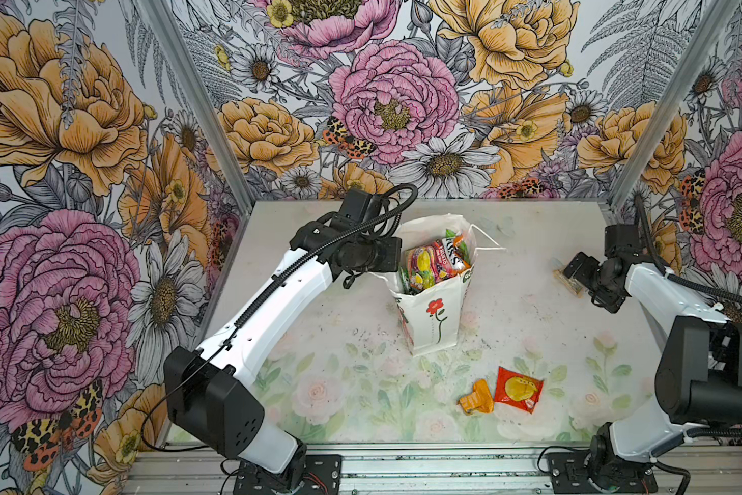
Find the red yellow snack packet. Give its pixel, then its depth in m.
(514, 390), 0.841 m
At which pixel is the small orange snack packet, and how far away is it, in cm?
(481, 400), 83.9 cm
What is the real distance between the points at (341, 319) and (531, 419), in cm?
49.4
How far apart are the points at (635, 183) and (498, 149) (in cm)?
44.4
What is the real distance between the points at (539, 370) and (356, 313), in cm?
46.0
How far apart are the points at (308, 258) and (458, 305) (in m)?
0.380
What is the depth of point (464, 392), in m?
0.856
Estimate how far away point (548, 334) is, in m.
0.953
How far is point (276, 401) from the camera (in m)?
0.844
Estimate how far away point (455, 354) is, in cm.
91.5
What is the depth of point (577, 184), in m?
1.240
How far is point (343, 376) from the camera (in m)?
0.879
